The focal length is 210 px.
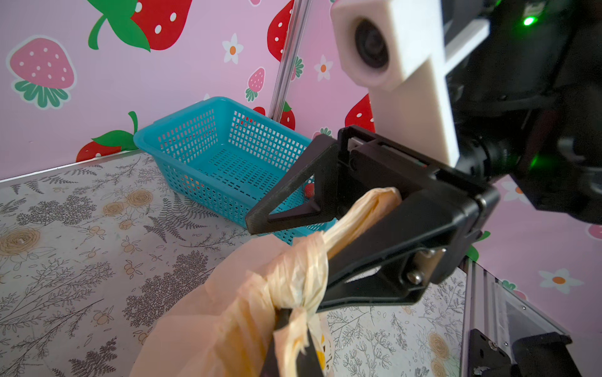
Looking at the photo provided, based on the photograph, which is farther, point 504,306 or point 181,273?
point 504,306

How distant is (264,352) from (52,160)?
537 millimetres

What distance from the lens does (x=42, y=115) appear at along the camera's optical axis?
343mm

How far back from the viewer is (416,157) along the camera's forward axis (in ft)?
0.377

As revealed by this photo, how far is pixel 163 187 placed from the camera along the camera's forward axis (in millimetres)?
419

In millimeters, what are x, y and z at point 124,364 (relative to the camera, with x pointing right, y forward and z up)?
(-194, 242, -179)

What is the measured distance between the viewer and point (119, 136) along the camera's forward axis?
0.445 meters

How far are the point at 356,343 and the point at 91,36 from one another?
62.4 centimetres

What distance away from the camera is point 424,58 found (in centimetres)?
7.9

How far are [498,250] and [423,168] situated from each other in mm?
624

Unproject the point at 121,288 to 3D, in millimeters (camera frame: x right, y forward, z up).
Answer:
(-235, 290, -115)

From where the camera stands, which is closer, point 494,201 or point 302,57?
point 494,201

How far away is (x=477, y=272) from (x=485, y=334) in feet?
0.549

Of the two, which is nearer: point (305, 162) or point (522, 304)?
point (305, 162)

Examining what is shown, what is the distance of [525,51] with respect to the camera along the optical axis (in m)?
0.109

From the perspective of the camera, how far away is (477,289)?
1.646 ft

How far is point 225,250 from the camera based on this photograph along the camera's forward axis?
0.371m
